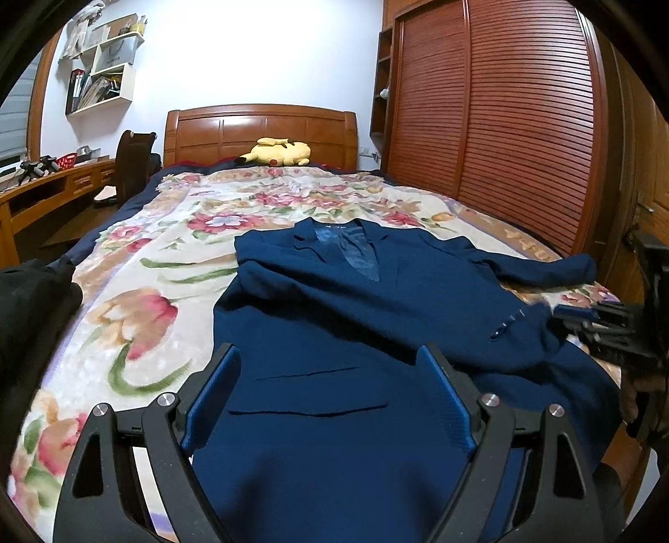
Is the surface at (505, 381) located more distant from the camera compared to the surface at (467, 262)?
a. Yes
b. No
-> b
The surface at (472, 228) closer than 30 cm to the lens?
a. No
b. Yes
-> a
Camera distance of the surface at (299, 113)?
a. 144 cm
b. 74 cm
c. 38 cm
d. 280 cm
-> a
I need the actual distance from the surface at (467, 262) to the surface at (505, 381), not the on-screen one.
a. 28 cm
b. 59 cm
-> a
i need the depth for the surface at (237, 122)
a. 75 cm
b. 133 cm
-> b
